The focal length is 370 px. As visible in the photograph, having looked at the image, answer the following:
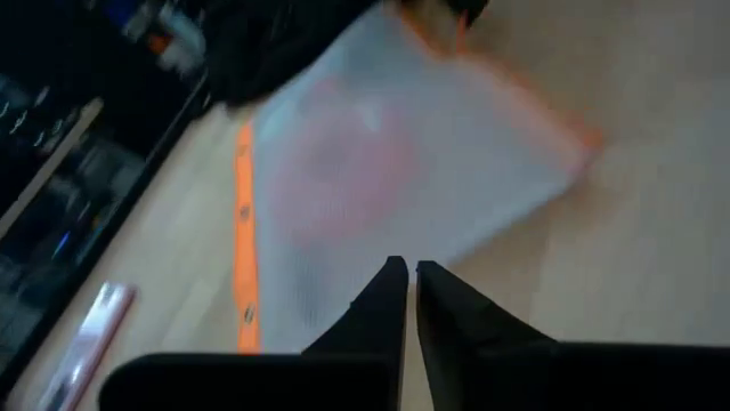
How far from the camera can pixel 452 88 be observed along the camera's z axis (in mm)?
279

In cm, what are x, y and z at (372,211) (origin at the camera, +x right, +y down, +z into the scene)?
(0.3, 0.2, 26.2)

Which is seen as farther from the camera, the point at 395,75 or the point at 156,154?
the point at 156,154

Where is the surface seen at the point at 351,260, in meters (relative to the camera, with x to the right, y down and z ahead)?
(-0.011, 0.035, 0.250)

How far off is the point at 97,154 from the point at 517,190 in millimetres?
3066

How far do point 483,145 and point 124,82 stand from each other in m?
3.377

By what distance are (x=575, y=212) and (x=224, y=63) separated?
0.492 metres

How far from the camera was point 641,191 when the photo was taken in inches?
6.74

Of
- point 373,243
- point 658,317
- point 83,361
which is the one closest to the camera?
point 658,317

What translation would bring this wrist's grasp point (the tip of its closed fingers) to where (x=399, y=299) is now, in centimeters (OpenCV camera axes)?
(-0.4, -0.1, -3.4)

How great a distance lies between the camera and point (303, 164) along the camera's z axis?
1.129ft

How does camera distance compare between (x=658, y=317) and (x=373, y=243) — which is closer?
(x=658, y=317)

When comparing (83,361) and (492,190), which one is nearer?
(492,190)

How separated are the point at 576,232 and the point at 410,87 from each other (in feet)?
0.605

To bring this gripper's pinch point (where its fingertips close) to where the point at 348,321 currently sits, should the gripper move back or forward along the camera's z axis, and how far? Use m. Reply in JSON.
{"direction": "back", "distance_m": 0.043}

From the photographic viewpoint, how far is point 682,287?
0.145m

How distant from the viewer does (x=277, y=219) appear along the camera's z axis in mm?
325

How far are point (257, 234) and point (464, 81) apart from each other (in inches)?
8.53

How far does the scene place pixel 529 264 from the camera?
7.24 inches

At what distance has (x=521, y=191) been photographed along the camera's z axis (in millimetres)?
205

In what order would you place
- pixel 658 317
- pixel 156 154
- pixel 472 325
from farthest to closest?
pixel 156 154 → pixel 658 317 → pixel 472 325

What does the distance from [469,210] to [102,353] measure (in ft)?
1.337

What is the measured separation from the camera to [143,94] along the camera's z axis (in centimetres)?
293.6

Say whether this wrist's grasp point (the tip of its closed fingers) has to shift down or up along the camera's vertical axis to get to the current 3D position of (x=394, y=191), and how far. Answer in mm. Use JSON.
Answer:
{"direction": "up", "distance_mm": 32}

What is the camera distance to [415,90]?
11.88 inches

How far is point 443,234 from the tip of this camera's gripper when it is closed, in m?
0.116

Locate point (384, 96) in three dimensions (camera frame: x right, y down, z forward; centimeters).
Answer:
(1.5, -9.8, 32.1)
